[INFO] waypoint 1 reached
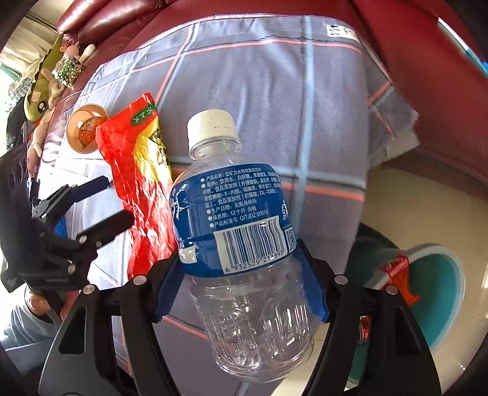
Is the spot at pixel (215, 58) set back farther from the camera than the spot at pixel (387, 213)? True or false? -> false
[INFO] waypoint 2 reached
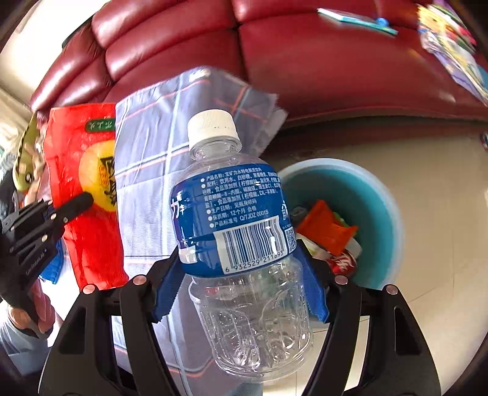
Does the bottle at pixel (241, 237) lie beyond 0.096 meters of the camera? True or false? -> false
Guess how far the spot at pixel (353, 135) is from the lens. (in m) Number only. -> 0.490
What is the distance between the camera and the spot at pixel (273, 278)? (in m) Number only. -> 0.073
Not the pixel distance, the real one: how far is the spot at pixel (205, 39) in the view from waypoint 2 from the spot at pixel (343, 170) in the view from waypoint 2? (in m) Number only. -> 0.729
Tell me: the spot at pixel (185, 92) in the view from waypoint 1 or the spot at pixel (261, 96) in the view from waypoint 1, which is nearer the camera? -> spot at pixel (261, 96) in the view from waypoint 1
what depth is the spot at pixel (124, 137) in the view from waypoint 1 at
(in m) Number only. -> 0.169
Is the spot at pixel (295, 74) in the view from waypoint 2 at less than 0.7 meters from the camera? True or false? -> true
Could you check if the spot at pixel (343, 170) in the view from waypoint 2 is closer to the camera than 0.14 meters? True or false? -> false
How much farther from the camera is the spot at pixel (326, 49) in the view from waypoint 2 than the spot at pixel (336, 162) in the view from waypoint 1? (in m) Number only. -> 0.226
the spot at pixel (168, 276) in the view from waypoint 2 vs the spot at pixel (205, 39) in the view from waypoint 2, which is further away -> spot at pixel (205, 39) in the view from waypoint 2
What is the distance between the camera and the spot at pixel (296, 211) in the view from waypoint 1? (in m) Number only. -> 0.125
